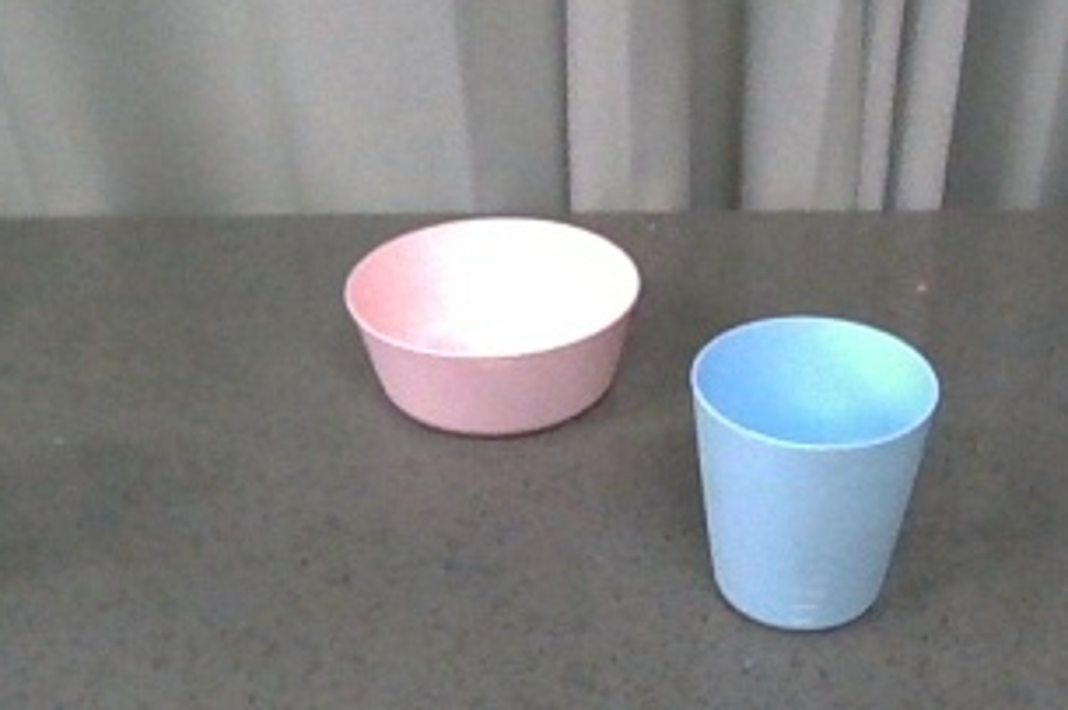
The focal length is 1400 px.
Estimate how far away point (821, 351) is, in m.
0.471
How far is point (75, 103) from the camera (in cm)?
72.2
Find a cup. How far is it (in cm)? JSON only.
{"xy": [814, 410], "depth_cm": 47.7}
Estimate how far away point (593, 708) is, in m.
0.433
